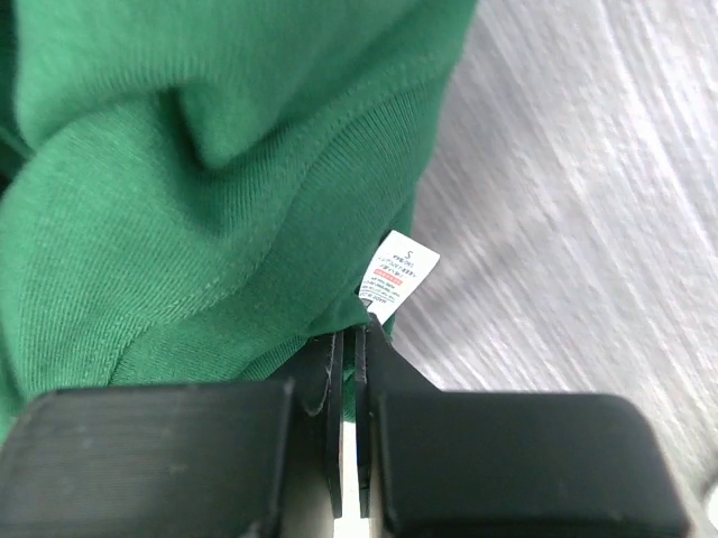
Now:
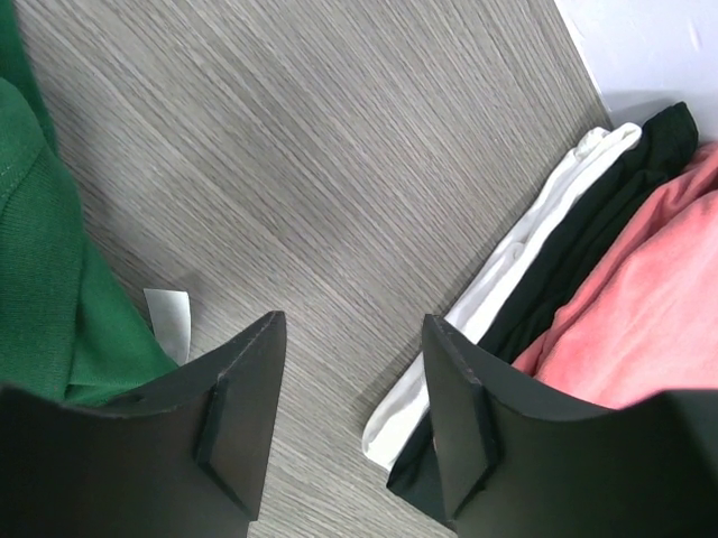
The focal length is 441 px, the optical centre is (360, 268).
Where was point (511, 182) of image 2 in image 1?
out of view
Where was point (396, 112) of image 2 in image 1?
out of view
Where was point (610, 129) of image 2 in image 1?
out of view
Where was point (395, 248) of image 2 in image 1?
out of view
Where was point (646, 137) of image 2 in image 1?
out of view
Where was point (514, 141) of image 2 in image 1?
out of view
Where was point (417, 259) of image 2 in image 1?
out of view
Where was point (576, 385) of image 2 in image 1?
out of view
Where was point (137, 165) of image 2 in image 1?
[593, 113]
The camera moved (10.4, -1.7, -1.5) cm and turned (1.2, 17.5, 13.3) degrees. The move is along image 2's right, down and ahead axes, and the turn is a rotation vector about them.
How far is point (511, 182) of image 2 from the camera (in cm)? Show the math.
Same point in image 1: out of view, so can't triangulate
Depth: about 24.7 cm
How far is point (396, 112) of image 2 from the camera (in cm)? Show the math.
Same point in image 1: out of view, so can't triangulate
Depth: about 21.0 cm
